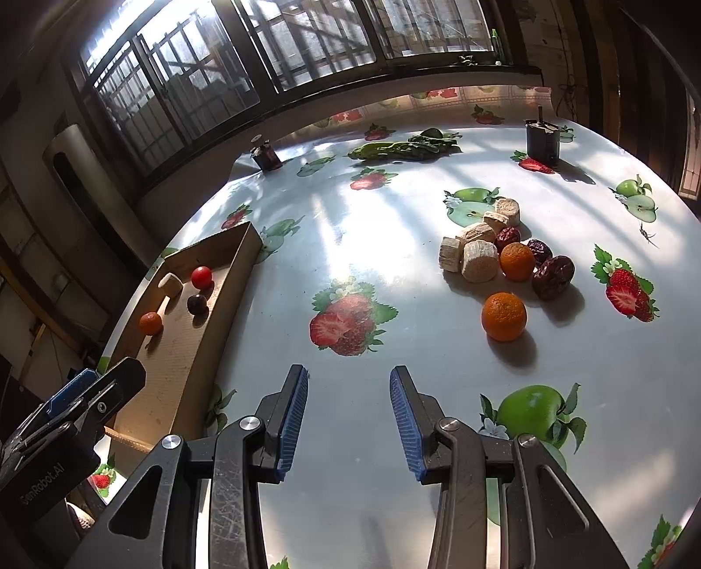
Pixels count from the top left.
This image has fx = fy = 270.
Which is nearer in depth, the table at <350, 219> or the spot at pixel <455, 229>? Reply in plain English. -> The spot at pixel <455, 229> is closer.
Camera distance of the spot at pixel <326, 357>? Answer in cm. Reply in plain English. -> About 20.4 centimeters from the camera.
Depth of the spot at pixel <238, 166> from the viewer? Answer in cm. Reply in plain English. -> 63.8 centimeters from the camera.
